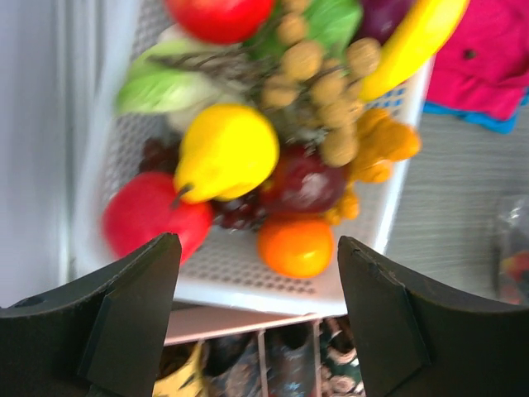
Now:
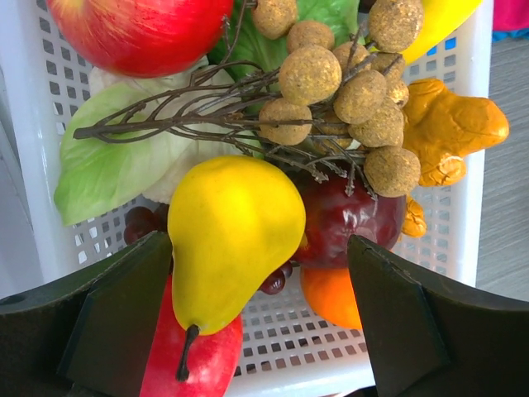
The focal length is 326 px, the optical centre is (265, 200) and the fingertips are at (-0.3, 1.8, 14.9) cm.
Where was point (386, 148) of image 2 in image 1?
[339, 128]
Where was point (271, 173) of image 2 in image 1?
[262, 121]
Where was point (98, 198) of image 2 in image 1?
[147, 102]
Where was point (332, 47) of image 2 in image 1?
[320, 58]
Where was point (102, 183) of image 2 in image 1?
[153, 93]
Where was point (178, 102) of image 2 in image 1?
[216, 62]
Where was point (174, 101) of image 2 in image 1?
[214, 61]
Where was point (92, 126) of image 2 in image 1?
[160, 56]
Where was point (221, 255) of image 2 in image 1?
[215, 155]
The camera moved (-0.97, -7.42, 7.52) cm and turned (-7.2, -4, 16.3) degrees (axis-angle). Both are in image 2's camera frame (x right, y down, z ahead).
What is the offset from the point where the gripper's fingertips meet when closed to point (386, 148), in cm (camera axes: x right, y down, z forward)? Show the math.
Match in image 1: (339, 128)
Lens distortion: small
Corrected for the turn = (339, 128) rotated by (7.2, 4, -16.3) degrees = (336, 60)
Disparity in y = 60 - 148 = -88 px
Pixels from centre = 60 - 200 = -140 px
Depth = (focal length * move down - pixels from centre * move ahead) / disparity = (326 * (-7.42) - (-140) * 7.52) / (-88) = (-2418.92 - (-1052.8)) / (-88) = -1366.12 / (-88) = 15.5 cm
Right of the camera = (x - centre x) * depth / focal length = (386 - 265) * 15.5 / 326 = 5.8 cm
Down from the camera = (y - centre y) * depth / focal length = (148 - 200) * 15.5 / 326 = -2.5 cm
Offset = (right, down, depth) - fingertips = (5.8, -2.5, 15.5) - (-0.3, 1.8, 14.9) = (6.1, -4.3, 0.6) cm
Would closing now pinch that exact spot? no
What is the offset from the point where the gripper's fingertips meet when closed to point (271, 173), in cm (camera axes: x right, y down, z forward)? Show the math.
Match in image 1: (262, 121)
Lens distortion: small
Corrected for the turn = (262, 121) rotated by (7.2, 4, -16.3) degrees = (256, 78)
Disparity in y = 78 - 173 = -95 px
Pixels from centre = 78 - 200 = -122 px
Depth = (focal length * move down - pixels from centre * move ahead) / disparity = (326 * (-7.42) - (-122) * 7.52) / (-95) = (-2418.92 - (-917.44)) / (-95) = -1501.48 / (-95) = 15.8 cm
Right of the camera = (x - centre x) * depth / focal length = (271 - 265) * 15.8 / 326 = 0.3 cm
Down from the camera = (y - centre y) * depth / focal length = (173 - 200) * 15.8 / 326 = -1.3 cm
Offset = (right, down, depth) - fingertips = (0.3, -1.3, 15.8) - (-0.3, 1.8, 14.9) = (0.6, -3.1, 0.9) cm
Would closing now pinch that exact spot? no
